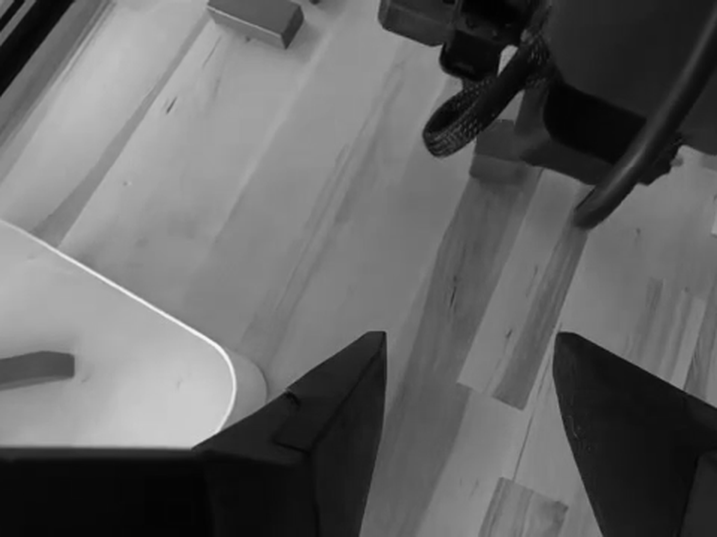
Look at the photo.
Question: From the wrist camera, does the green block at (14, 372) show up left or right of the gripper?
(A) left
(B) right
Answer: A

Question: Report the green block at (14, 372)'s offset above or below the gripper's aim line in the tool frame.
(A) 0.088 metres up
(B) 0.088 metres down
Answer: B

